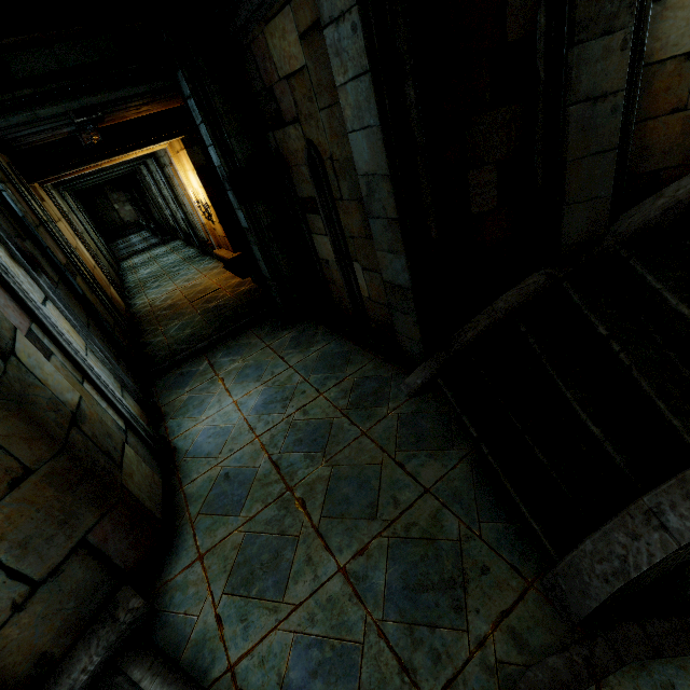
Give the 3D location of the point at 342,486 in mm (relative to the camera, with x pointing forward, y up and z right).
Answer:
(3256, -1338, -25)

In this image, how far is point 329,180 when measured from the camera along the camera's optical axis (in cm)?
405

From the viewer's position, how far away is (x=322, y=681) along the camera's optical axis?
85.1 inches

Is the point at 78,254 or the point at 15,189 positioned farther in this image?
the point at 78,254

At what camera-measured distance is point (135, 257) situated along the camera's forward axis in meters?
17.5

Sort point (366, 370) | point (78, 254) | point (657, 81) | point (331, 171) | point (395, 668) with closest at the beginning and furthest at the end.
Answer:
point (395, 668) → point (657, 81) → point (331, 171) → point (366, 370) → point (78, 254)

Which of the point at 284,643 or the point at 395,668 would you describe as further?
the point at 284,643

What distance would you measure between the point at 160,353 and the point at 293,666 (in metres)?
6.21

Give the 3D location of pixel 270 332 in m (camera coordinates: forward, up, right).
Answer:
(6.28, 0.23, -1.36)

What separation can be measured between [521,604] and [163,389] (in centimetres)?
546

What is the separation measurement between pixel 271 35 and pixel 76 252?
19.8 feet

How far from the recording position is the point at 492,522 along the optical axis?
264 centimetres

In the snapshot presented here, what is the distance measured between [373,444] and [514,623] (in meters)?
1.76

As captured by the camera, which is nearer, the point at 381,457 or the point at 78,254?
the point at 381,457

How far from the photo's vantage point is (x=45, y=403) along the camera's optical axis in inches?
98.9

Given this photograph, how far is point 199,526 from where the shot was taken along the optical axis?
334cm

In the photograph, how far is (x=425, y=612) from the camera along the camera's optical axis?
90.6 inches

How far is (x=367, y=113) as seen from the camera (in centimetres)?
276

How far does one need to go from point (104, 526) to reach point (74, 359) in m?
1.54

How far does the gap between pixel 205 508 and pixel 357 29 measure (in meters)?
4.29

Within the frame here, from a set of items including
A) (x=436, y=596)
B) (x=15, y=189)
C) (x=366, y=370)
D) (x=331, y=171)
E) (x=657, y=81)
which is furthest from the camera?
(x=15, y=189)

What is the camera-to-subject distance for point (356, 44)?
251 cm

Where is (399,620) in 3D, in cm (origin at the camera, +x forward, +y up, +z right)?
(231, -184, 36)
